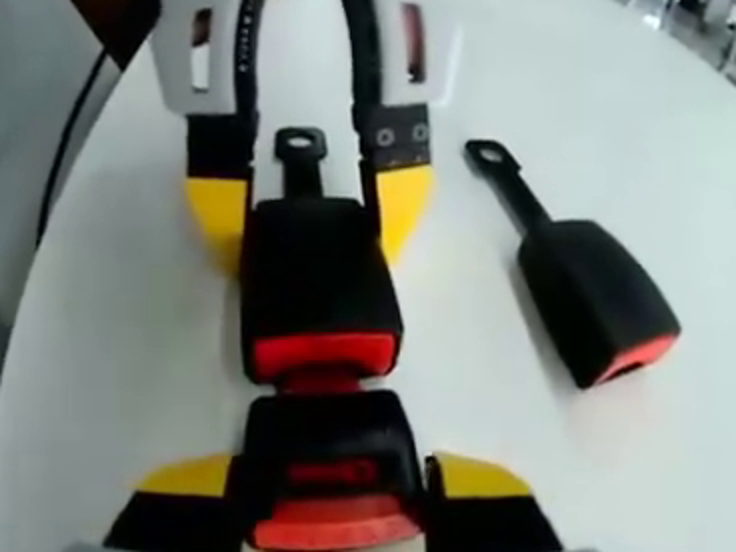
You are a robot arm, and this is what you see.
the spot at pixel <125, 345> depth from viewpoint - 5.5 in.
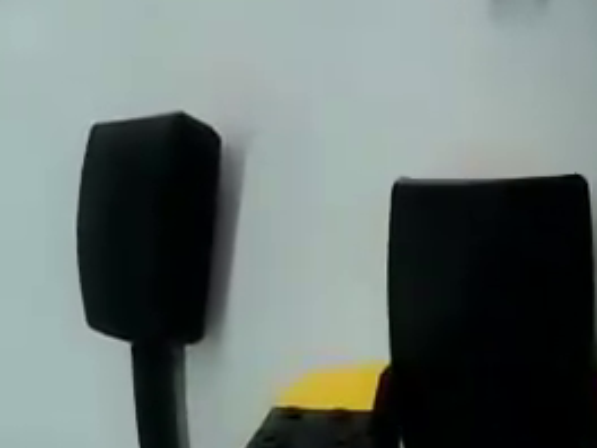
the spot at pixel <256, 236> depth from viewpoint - 6.2 in.
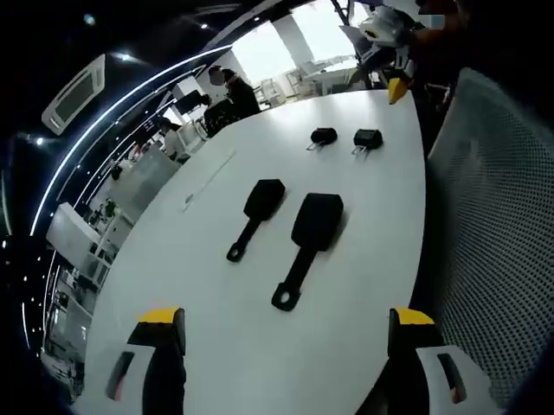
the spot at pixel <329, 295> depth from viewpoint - 7.1 in.
